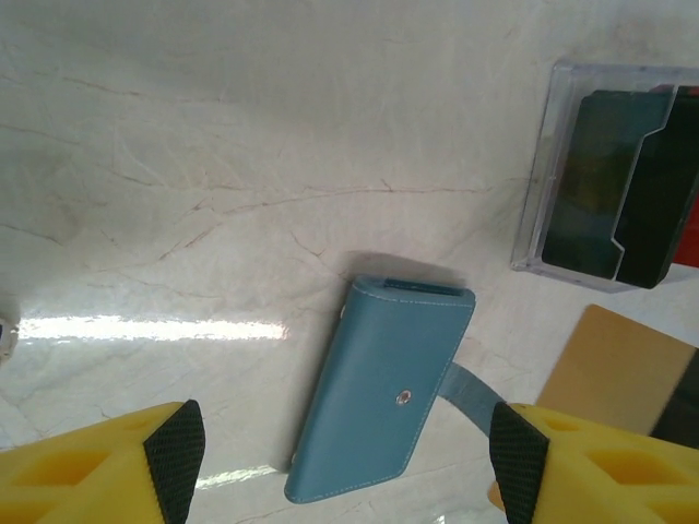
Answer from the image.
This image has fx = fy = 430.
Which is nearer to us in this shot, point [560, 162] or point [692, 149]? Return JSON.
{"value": "point [692, 149]"}
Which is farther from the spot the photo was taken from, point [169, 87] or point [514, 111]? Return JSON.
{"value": "point [514, 111]"}
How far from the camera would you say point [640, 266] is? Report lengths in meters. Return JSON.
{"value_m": 0.202}
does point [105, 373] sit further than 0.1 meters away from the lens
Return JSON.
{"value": true}
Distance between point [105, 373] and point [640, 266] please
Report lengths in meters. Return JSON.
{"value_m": 0.230}
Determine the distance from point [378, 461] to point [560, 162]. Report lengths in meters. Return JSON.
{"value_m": 0.177}
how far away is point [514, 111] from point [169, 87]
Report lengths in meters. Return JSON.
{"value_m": 0.150}
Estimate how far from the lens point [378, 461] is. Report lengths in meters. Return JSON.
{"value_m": 0.210}
